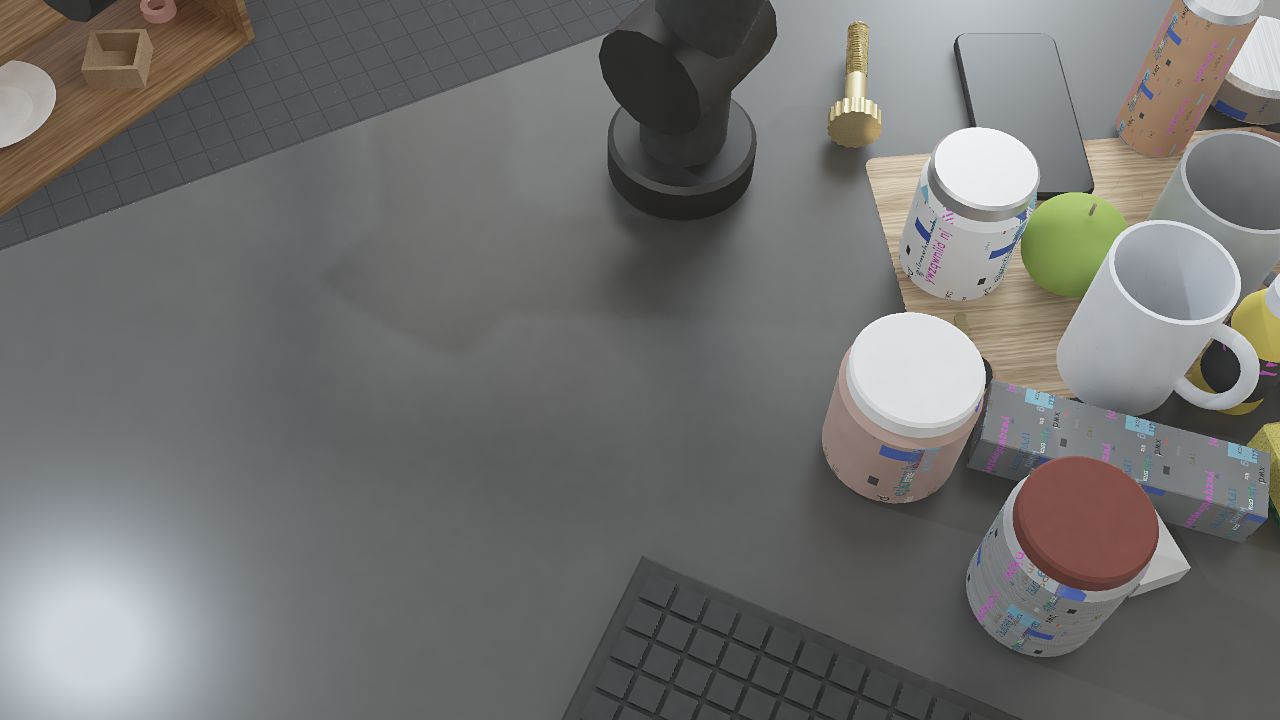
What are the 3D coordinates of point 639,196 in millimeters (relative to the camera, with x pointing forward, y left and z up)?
(877, 0, 112)

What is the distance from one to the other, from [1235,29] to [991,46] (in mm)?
193

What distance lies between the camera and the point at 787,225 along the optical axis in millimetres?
889

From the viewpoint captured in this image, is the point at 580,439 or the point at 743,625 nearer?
the point at 743,625

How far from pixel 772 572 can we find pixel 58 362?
0.469 m

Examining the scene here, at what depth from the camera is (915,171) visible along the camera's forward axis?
3.006 feet

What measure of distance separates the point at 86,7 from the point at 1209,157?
0.685 m

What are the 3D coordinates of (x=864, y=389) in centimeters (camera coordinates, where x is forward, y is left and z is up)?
(70.9, -12.4, -1.6)

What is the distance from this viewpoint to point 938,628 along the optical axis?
28.93 inches

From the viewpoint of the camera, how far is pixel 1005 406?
772mm

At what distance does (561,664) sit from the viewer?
2.359ft

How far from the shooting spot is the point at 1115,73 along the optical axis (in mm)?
973

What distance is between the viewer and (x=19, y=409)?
2.621 feet

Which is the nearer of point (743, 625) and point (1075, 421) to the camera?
point (743, 625)

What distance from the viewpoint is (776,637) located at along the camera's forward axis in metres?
0.712

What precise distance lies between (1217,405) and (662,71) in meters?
0.392

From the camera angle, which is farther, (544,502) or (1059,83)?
(1059,83)
